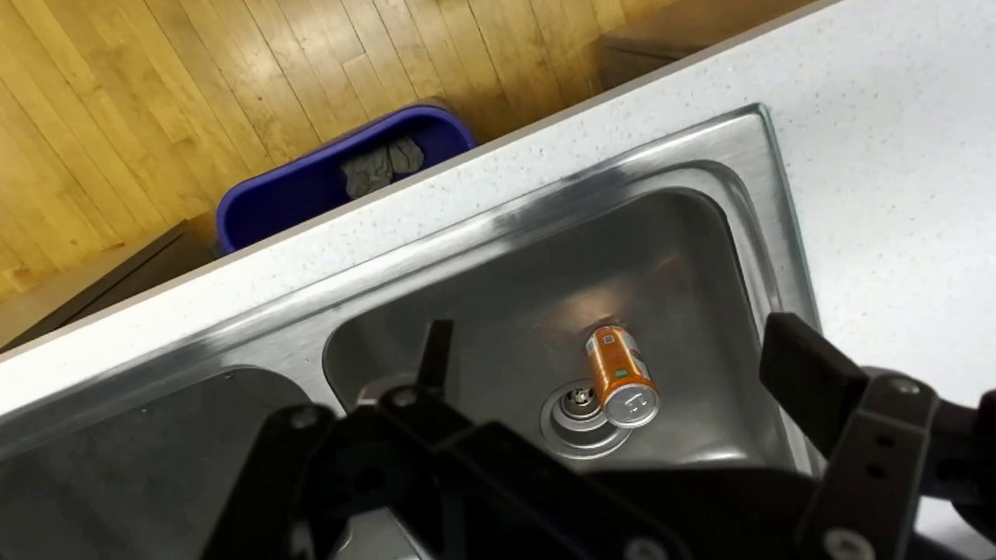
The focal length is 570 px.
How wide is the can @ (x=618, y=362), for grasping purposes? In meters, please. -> 0.053m
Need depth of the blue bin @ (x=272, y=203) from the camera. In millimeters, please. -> 931mm
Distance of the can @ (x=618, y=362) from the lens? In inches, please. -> 22.3in
